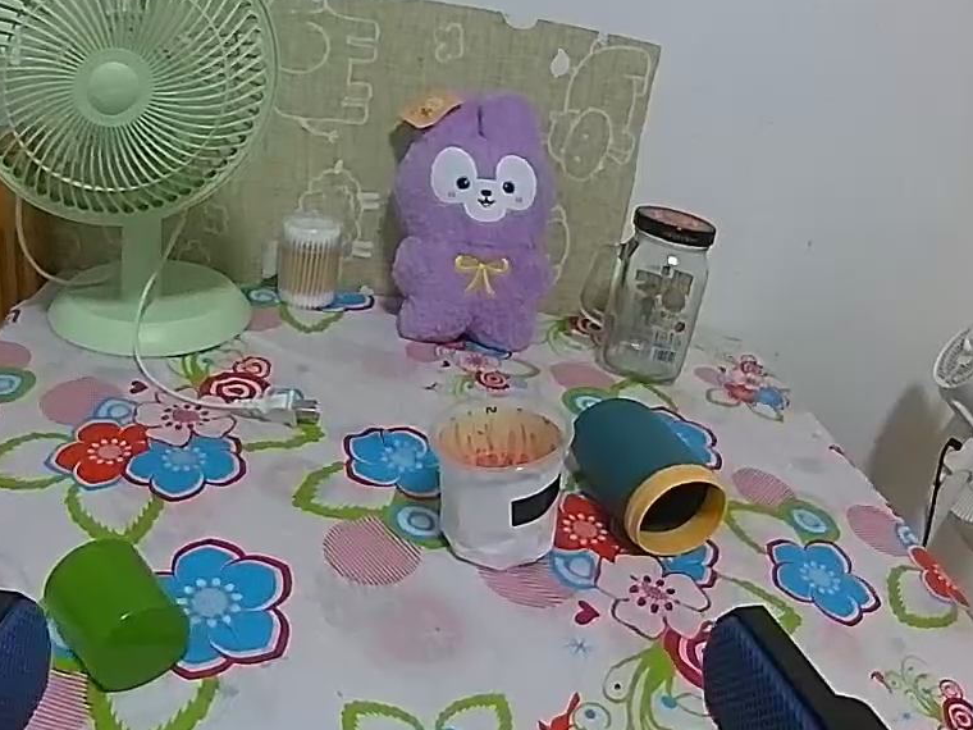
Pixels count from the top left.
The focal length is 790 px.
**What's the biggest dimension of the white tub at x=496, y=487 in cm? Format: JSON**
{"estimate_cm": 9.3}

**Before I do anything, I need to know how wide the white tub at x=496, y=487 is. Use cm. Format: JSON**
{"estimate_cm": 6.4}

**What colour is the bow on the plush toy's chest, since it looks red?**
It's yellow, not red.

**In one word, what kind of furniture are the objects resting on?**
Table

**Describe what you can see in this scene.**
A desk fan, a plush toy, a clear container of cotton swabs and a glass jar with a dark lid stand towards the back. In front of them are a whitish container with an open top, a cylinder lying on its side and a green cup-like object. Two dark gripper fingers show at the lower edges, and a pale wall is behind on the right.

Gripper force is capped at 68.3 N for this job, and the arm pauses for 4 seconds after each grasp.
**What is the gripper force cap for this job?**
The gripper force is capped at 68.3 N.

